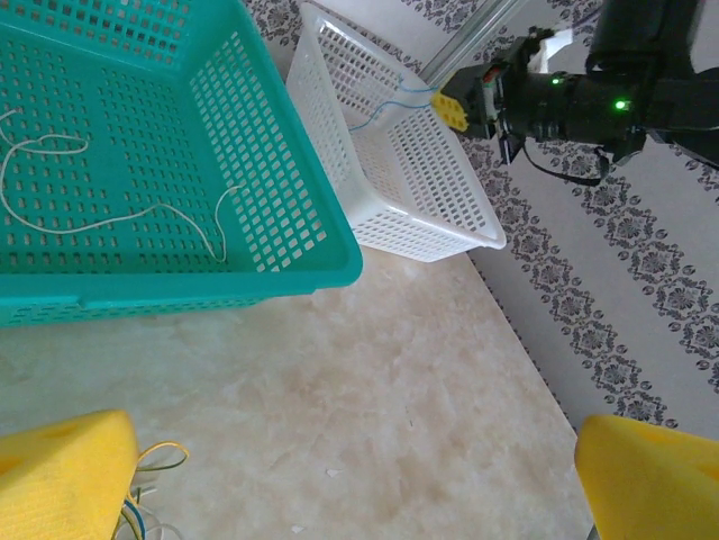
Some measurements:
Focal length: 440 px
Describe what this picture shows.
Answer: A teal and a white perforated plastic basket sit on a marbled surface with thin wires in and near them, while a black robot arm with a yellow-tipped gripper reaches over the white one beside a patterned wall.
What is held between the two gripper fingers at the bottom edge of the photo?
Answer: Nothing that can be seen
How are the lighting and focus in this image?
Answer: The scene is evenly lit and mostly clear, though a little soft in fine detail.
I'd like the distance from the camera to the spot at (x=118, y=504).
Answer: approximately 9.0 centimetres
